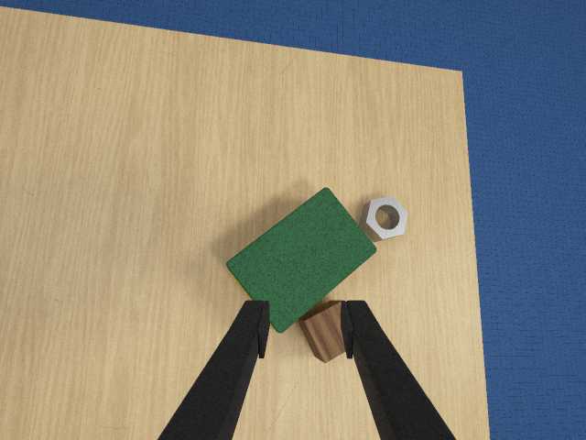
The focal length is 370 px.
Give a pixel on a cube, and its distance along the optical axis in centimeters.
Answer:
(324,331), 25.4 centimeters

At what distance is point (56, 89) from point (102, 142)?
55mm

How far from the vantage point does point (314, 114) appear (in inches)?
12.61

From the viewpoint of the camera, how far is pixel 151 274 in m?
0.271

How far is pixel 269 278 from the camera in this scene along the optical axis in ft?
0.803

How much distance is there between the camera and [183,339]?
266 mm

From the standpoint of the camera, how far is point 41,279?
258 mm

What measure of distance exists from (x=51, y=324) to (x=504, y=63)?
1506 mm

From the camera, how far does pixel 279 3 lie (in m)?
1.188

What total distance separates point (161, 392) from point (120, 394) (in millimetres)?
27

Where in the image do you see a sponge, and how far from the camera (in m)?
(301, 258), 0.251 m

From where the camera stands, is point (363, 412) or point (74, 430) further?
point (363, 412)

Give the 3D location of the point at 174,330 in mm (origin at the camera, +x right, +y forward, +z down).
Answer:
(-85, 266, 79)

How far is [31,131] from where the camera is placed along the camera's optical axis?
0.277 m

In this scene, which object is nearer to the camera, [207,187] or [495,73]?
[207,187]

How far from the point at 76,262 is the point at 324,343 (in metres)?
0.183

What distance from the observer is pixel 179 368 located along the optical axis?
262 millimetres

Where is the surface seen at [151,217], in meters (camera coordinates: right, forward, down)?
(-0.106, 0.279, -0.002)

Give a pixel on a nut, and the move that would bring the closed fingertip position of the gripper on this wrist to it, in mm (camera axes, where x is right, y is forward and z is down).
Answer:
(393,214), offset (77, 160, -41)

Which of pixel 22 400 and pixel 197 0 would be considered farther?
pixel 197 0
